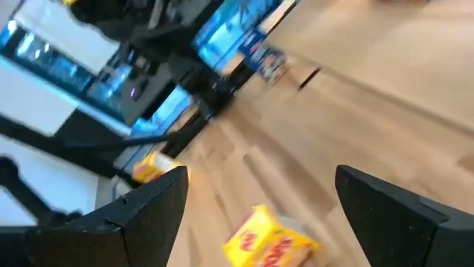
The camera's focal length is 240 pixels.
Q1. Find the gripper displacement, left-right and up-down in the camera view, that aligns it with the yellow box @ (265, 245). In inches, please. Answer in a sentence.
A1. For a straight-on approach to the yellow box @ (265, 245), shift the end effector 0.7 inches to the right and 6.5 inches down.

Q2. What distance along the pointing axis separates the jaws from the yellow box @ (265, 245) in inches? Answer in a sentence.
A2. Looking down the gripper's axis, the fingertips are behind the yellow box @ (265, 245) by 4.7 inches.

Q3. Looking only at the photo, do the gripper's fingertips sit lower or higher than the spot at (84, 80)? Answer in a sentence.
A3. In the photo, the gripper's fingertips appear lower than the spot at (84, 80).

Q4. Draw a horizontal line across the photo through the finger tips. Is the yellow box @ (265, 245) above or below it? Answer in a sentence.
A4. The yellow box @ (265, 245) appears below the finger tips in the photo.

